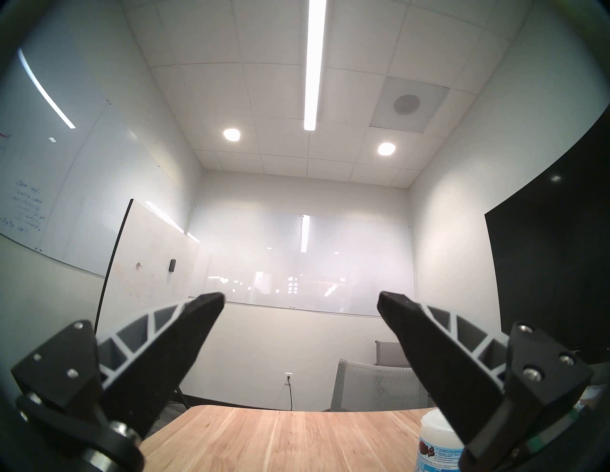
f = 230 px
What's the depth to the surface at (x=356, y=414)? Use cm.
roughly 83.6 centimeters
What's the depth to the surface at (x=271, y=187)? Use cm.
roughly 328.8 centimeters
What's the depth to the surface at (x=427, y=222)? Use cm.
roughly 263.9 centimeters
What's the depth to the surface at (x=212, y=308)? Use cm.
roughly 9.4 centimeters
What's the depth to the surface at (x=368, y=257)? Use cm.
roughly 292.4 centimeters
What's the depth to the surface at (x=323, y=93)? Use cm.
roughly 202.5 centimeters
